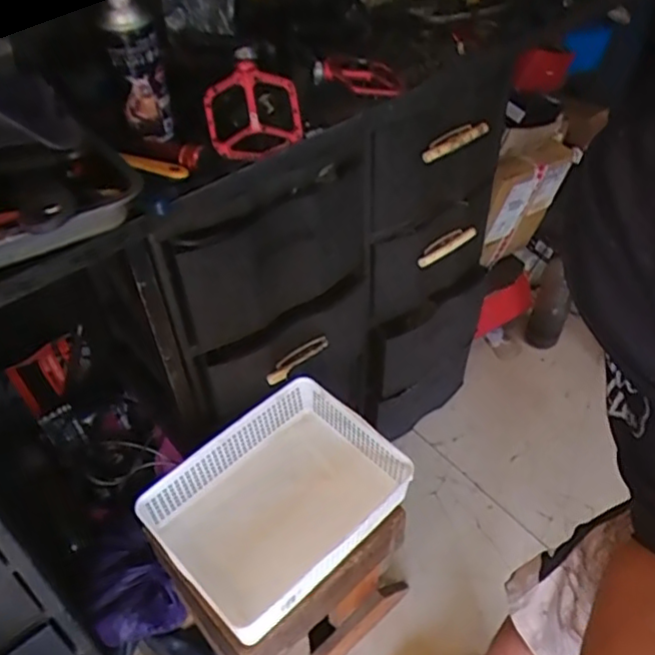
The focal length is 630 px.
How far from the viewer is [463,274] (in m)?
1.263

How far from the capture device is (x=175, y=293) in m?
0.787

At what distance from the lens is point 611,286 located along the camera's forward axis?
0.280 metres

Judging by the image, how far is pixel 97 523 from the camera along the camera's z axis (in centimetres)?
124.1

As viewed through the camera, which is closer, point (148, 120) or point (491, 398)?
point (148, 120)

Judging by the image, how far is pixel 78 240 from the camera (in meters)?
0.602

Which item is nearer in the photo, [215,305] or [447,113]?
[215,305]

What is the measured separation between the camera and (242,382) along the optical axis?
0.953 meters

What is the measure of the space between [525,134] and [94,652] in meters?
1.298

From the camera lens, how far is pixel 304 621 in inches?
35.01

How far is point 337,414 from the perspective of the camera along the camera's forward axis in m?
0.991

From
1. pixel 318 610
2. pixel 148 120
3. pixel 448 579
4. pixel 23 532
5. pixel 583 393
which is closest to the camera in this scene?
pixel 148 120

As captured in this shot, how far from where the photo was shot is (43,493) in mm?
1199

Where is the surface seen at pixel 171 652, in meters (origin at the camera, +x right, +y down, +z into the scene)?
(-0.287, 0.598, 1.167)

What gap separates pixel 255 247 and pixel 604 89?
1.160 metres

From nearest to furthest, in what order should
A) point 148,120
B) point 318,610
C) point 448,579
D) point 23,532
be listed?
1. point 148,120
2. point 318,610
3. point 23,532
4. point 448,579

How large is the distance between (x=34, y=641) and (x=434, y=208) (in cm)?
93.8

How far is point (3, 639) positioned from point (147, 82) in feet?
2.633

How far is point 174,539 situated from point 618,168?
2.700ft

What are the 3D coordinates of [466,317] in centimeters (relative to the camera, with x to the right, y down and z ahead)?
(29.5, -2.0, 134.9)

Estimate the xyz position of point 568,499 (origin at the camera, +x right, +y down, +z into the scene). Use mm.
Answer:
(516, 368, 1358)

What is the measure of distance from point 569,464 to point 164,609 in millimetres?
895

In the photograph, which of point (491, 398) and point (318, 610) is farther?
point (491, 398)
